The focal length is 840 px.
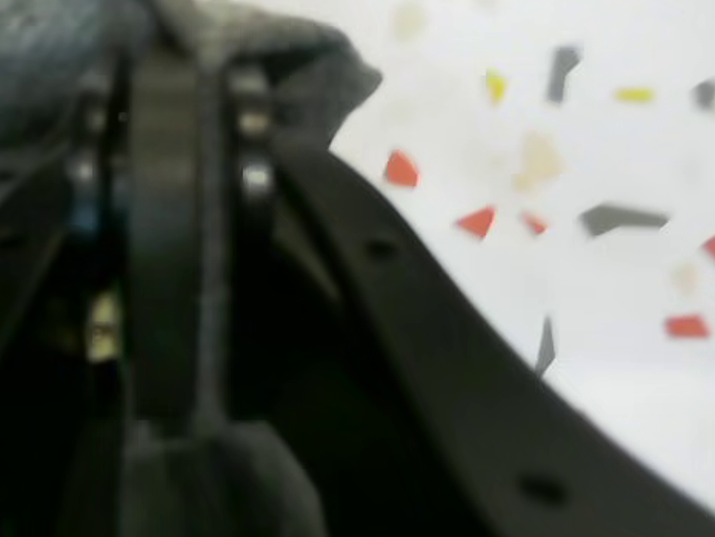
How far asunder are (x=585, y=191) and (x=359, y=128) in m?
0.052

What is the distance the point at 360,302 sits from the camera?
3.17 inches

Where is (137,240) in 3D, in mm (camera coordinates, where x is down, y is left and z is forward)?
(-3, 25, 92)

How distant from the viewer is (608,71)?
0.671 ft

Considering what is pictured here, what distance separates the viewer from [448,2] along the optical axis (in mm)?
199

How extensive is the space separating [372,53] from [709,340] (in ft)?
0.314

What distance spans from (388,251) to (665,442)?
129mm

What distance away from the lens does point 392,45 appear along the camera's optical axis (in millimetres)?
195

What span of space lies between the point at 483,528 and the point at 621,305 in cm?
14.7

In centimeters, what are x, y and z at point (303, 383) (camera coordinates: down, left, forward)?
(1.2, 0.6, 9.3)

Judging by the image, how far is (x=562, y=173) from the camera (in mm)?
200

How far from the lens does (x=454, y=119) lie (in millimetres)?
196

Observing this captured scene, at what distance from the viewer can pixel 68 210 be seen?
88 millimetres

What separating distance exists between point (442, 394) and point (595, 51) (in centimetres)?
15.4

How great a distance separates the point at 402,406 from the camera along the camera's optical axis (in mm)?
71

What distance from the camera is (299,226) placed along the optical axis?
3.70 inches

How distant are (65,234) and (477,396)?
0.044 metres

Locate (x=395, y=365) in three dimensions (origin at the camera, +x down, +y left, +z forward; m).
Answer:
(0.008, -0.003, 0.073)
